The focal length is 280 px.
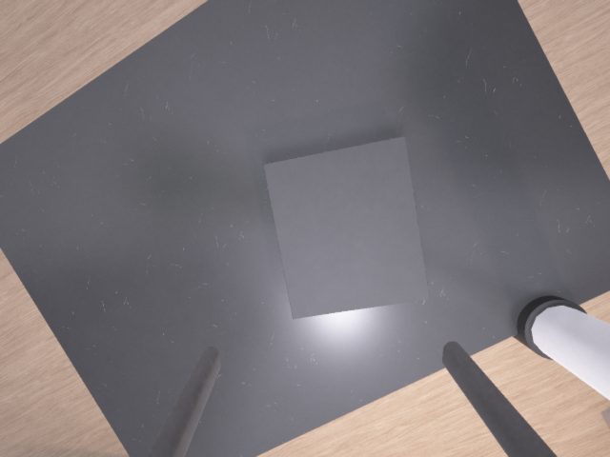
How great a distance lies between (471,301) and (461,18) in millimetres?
405

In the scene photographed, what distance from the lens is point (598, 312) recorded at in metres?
1.30

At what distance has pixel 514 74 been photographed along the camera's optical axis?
0.39 metres

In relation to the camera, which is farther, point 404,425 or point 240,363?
point 404,425

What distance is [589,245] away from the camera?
400 millimetres

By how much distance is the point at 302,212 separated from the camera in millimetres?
395

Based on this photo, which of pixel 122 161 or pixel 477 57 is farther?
pixel 122 161

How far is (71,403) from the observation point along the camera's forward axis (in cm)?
155.6

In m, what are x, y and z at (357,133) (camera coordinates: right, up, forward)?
(0.078, 0.140, 0.410)

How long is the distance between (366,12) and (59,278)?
2.092 feet

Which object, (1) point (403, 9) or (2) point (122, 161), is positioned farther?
(2) point (122, 161)

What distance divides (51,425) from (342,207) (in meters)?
2.22

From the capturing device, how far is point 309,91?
410 millimetres

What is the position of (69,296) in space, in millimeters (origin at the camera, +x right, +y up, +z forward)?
(-397, -115, 468)

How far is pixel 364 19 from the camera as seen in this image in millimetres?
396

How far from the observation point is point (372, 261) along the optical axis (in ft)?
1.29

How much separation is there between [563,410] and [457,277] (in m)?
1.62
